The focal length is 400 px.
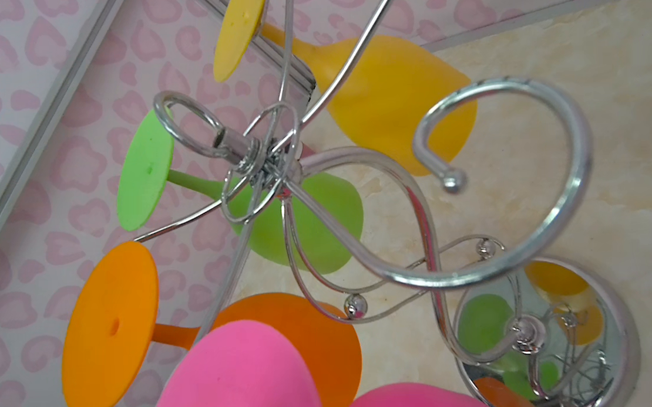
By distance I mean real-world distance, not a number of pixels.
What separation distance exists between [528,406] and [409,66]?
0.275 m

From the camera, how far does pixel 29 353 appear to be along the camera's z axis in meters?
0.617

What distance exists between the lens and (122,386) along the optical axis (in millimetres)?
156

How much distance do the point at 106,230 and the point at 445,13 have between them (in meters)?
0.653

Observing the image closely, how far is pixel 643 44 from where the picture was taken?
411mm

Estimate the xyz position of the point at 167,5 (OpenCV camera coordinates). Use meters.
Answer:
(-0.292, -0.340, 0.718)

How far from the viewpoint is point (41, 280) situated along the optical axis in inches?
24.50

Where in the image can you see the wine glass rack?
[602,322]

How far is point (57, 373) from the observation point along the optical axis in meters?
0.645

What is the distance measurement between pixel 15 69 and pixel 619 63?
2.598 ft

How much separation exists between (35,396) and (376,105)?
728 millimetres

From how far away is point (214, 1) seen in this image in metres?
0.750

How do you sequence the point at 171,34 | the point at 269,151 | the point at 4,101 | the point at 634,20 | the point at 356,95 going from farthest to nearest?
the point at 171,34 → the point at 4,101 → the point at 634,20 → the point at 356,95 → the point at 269,151

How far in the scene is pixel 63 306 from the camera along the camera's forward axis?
2.113 feet

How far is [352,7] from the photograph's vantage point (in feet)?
2.194

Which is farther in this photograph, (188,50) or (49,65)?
(188,50)

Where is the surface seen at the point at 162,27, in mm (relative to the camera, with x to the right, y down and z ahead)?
(-301, -301, 716)

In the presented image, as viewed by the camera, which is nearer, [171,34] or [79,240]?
[79,240]
